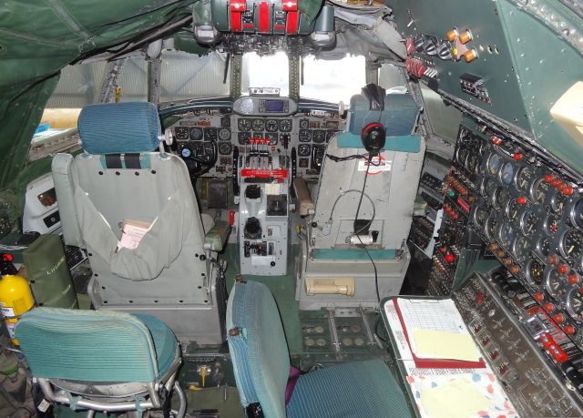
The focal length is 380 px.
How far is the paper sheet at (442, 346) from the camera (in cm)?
208.2
